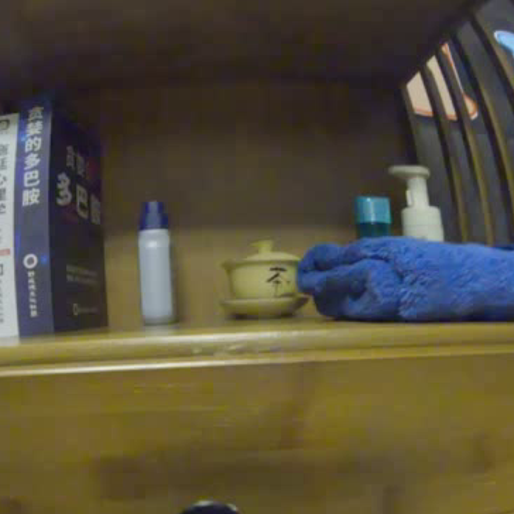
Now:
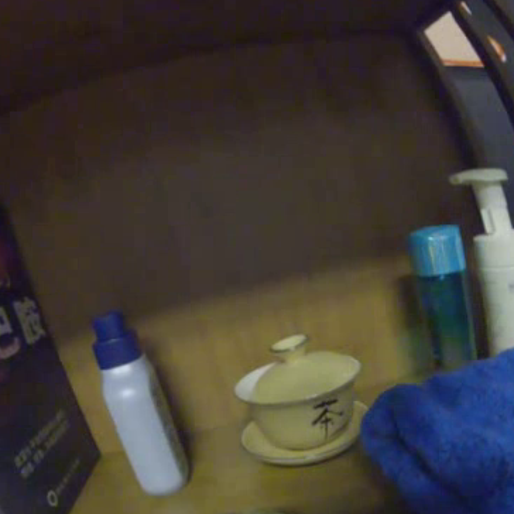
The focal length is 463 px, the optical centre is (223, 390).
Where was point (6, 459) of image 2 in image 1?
[63, 262]
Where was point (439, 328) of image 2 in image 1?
hidden
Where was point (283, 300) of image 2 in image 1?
[267, 237]
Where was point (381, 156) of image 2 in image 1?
[355, 161]
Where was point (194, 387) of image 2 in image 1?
[192, 277]
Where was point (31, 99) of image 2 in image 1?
[141, 83]
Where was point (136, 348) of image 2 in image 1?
[166, 224]
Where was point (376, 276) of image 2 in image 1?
[334, 234]
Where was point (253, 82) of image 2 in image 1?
[283, 103]
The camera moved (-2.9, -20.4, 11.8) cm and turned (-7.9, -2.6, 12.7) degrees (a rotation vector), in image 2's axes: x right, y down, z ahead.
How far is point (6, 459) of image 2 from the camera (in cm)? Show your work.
In image 1: (63, 262)
Lens distortion: too large to triangulate
Depth by eye ≈ 26.4 cm
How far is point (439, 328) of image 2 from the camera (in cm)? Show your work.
In image 1: hidden, so can't triangulate
Depth by eye ≈ 30.4 cm
